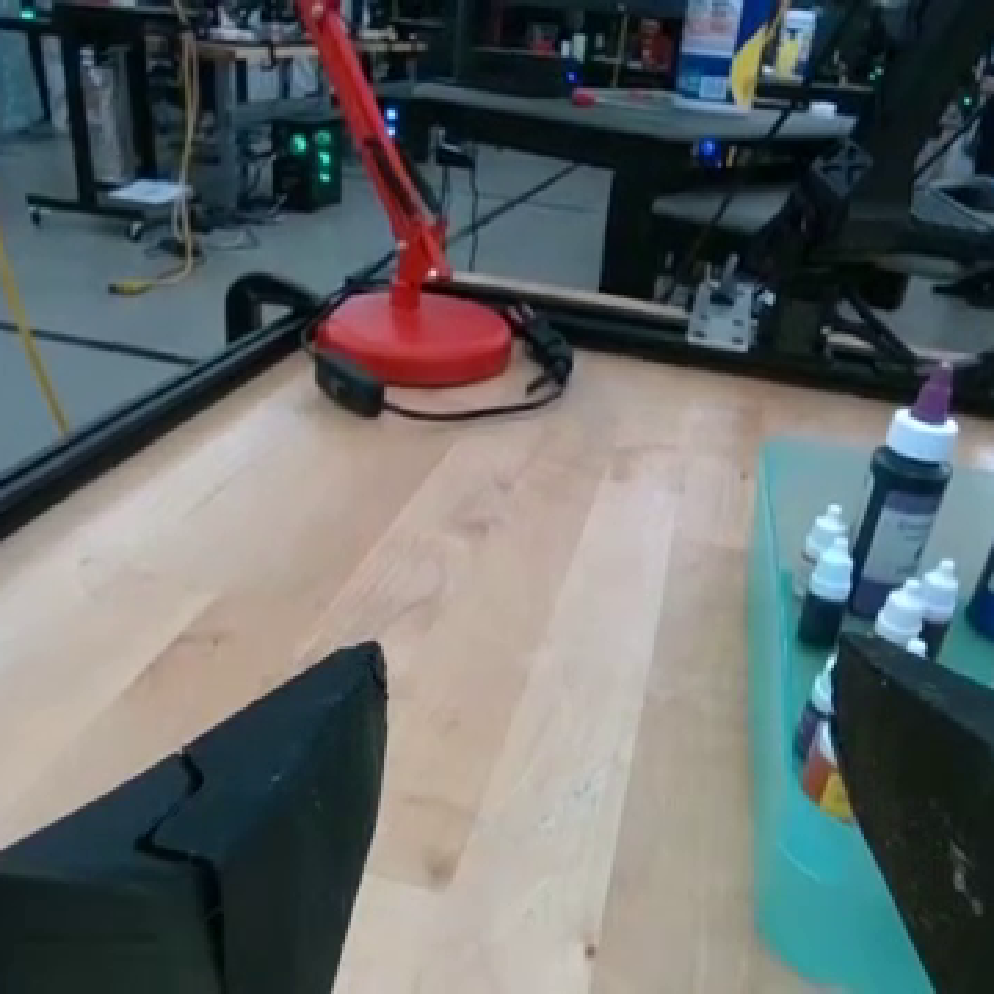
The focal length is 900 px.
How far across, left or right, is the white cap located at (901, 617) from the jaws (cm)? Digits only. Positive means right.
+14.0
How far away from the viewer does the white cap located at (901, 617) sit (cm)? Digits only.
35.2
